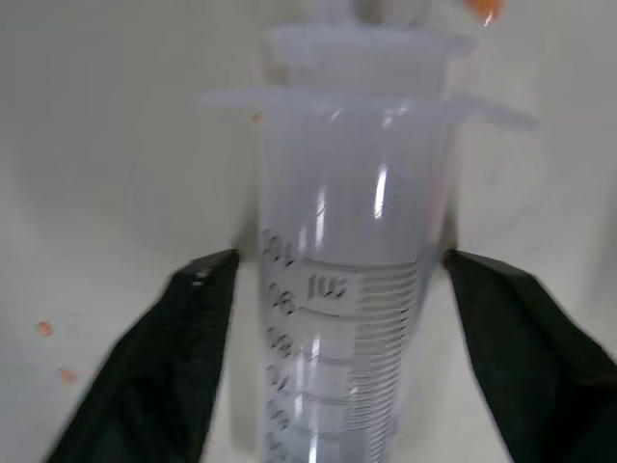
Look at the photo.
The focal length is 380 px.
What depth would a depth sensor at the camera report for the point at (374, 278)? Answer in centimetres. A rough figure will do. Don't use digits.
eight centimetres
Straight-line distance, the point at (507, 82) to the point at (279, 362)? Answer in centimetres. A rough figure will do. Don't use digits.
eight centimetres
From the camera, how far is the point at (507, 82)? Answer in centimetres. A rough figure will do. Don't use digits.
eight centimetres
